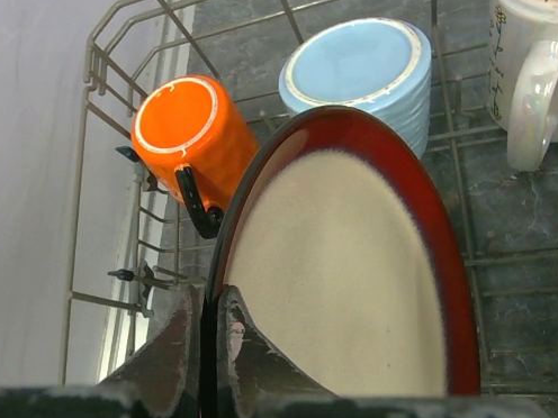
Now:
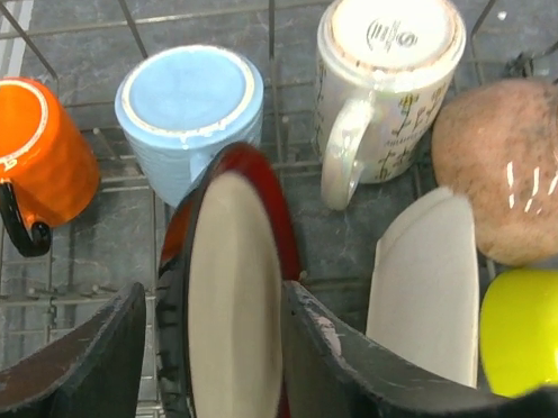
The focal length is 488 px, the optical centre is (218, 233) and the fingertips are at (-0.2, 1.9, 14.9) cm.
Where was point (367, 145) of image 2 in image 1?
out of view
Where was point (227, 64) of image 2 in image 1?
[391, 31]
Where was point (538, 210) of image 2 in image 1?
out of view
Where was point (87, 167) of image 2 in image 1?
[253, 155]
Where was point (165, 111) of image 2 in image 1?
[330, 85]
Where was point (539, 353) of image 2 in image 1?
out of view
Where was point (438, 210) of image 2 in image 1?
out of view
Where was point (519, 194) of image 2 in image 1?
out of view
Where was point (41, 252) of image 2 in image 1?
[214, 234]
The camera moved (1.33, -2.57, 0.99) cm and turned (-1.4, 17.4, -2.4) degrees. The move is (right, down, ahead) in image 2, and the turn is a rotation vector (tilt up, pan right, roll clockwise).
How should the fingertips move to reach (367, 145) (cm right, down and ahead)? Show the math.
Same point in image 1: out of view, so can't triangulate
Estimated depth ≈ 32.7 cm
Right of the camera = (x − centre x) × depth / focal length = (367 − 218) × 32.7 / 488 = 10.0 cm
Down from the camera = (y − centre y) × depth / focal length = (145 − 233) × 32.7 / 488 = -5.9 cm
From the fingertips = (right, down, depth) − fingertips = (10.0, -5.9, 32.7) − (-0.2, 1.9, 14.9) = (10.2, -7.8, 17.8) cm
If I closed now, would that point be between the fingertips? no
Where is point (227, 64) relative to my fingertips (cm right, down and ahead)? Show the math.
Same point in image 1: (391, 31)
Lens distortion: small
With the camera's turn undone = (391, 31) rotated by (1.4, -17.4, 2.4) degrees = (245, 33)
Disparity in y = 33 − 64 = -31 px
Pixels from centre = 33 − 233 = -200 px
Depth = (focal length × move down − pixels from centre × move ahead) / disparity = (488 × (-2.57) − (-200) × 0.99) / (-31) = (-1254.16 − (-198)) / (-31) = -1056.16 / (-31) = 34.1 cm
Right of the camera = (x − centre x) × depth / focal length = (227 − 218) × 34.1 / 488 = 0.6 cm
Down from the camera = (y − centre y) × depth / focal length = (64 − 233) × 34.1 / 488 = -11.8 cm
From the fingertips = (right, down, depth) − fingertips = (0.6, -11.8, 34.1) − (-0.2, 1.9, 14.9) = (0.8, -13.7, 19.2) cm
If I closed now, would that point be between the fingertips? no
